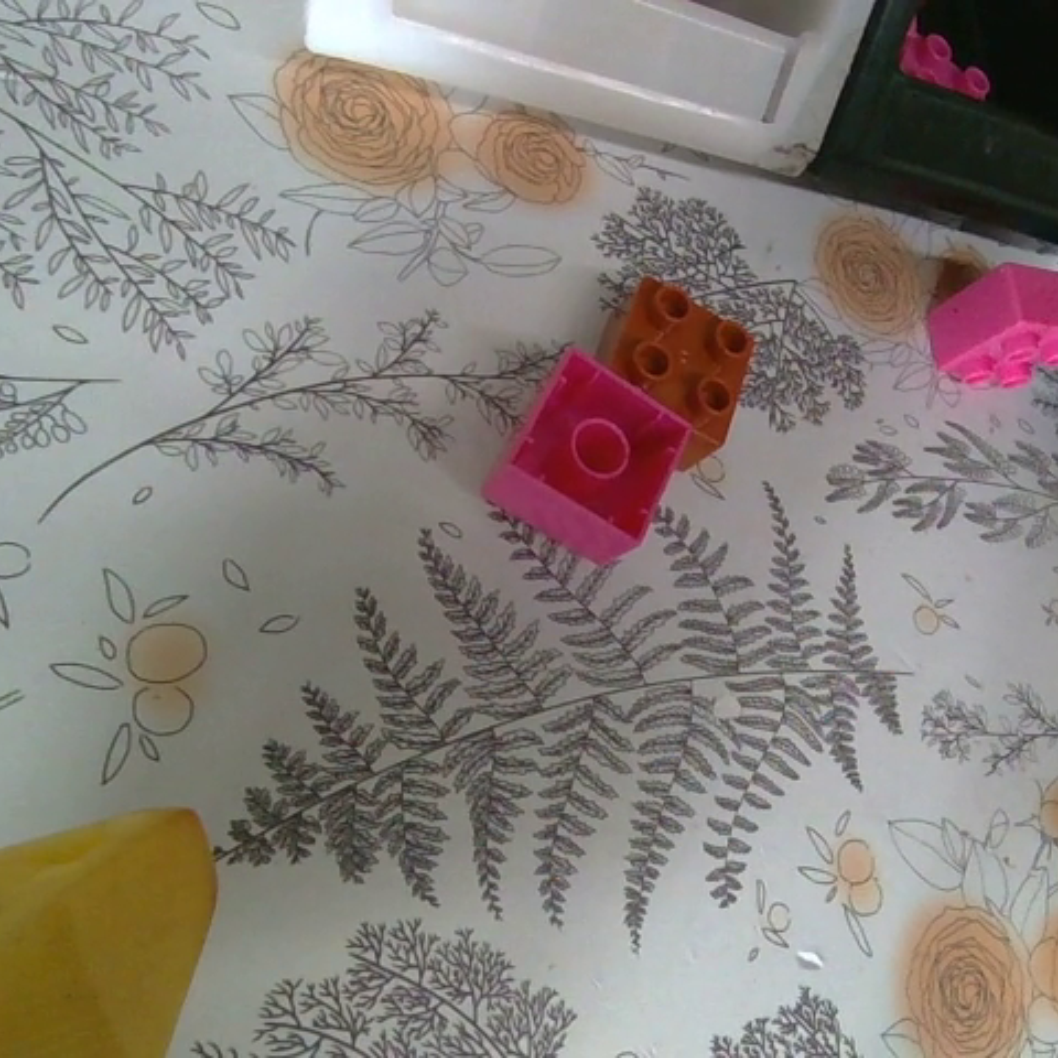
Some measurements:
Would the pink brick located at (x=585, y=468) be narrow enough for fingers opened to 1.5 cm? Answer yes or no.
No

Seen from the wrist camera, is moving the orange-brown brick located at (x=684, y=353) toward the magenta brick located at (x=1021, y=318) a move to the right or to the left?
right

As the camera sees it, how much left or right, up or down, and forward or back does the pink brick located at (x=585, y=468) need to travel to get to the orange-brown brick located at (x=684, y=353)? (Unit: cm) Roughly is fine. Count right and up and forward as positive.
(+2, +3, +2)

